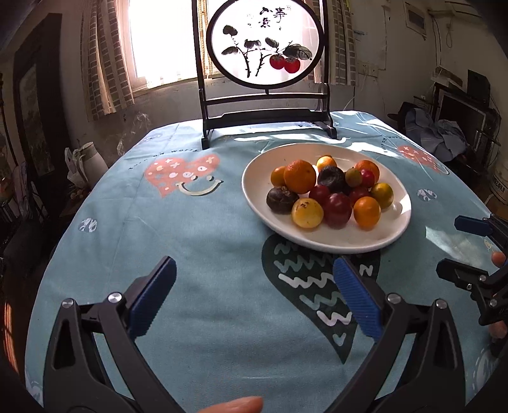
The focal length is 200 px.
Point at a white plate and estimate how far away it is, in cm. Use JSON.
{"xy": [350, 240], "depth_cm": 21.2}
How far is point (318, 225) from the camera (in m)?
0.234
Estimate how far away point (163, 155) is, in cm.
42.2
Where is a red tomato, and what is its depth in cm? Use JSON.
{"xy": [291, 65], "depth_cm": 40.7}
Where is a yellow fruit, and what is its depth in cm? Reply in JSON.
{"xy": [307, 214], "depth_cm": 21.1}
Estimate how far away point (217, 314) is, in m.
0.161
